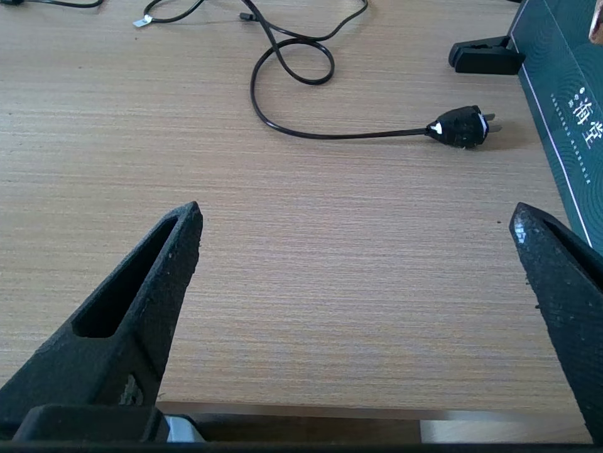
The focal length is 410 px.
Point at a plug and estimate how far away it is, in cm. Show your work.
Position in the image: (458, 129)
Edge pixels: (452, 110), (471, 147)
Apparent size = √((471 − 452)² + (147 − 110)²) = 42 px
Physical size ≈ 3.6 cm
Distance from the camera = focal length × physical size / apparent size = 410 × 3.6 / 42 = 35.1 cm
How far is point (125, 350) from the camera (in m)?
0.071
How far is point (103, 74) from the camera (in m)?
0.376
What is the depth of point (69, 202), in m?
0.304
